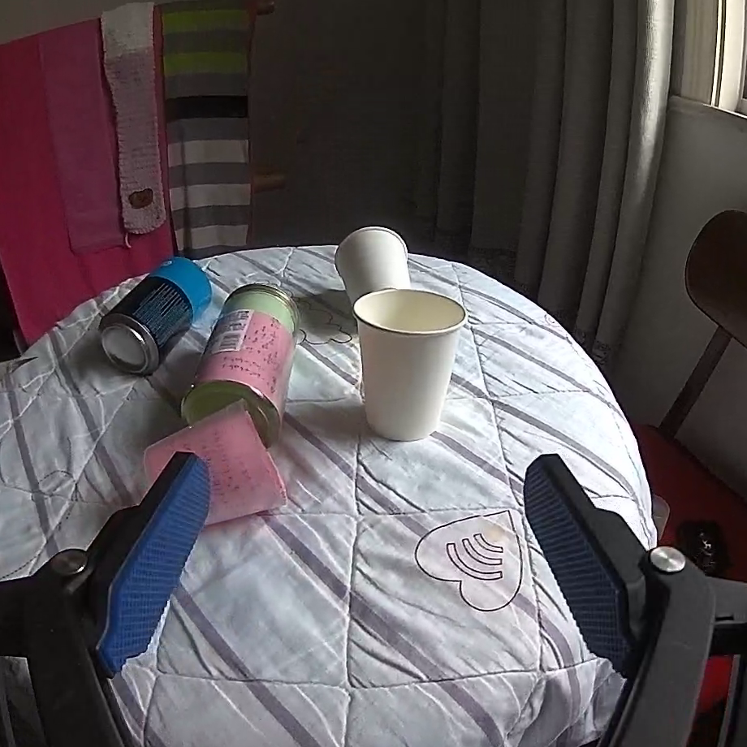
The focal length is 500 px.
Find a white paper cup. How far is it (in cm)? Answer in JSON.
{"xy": [394, 375], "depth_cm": 31.2}
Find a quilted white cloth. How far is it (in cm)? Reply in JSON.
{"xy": [362, 654], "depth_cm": 20.8}
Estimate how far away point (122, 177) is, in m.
1.049
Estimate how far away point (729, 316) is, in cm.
59.9
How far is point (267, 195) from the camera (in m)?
1.551
